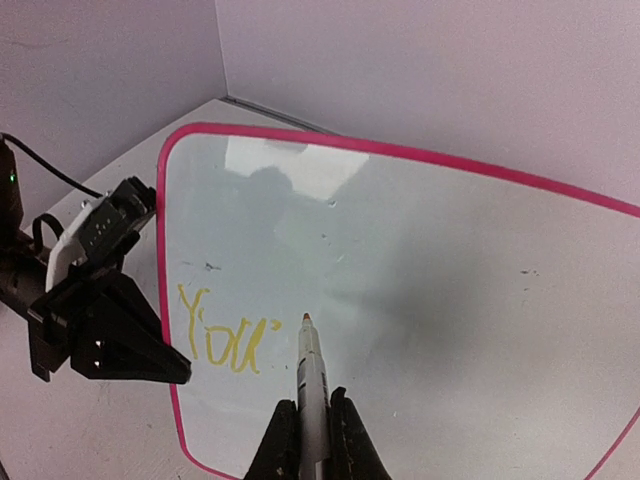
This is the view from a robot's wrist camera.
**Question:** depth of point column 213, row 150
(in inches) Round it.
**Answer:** The camera is 7 in from point column 213, row 150.

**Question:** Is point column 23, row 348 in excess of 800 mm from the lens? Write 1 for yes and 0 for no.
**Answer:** 0

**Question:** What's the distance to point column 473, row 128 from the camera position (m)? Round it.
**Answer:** Maybe 0.45 m.

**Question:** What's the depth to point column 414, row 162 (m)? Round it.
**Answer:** Somewhere near 0.16 m.

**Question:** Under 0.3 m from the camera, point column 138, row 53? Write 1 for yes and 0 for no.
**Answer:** 0

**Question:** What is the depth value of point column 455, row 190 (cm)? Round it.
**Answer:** Looks like 16 cm.

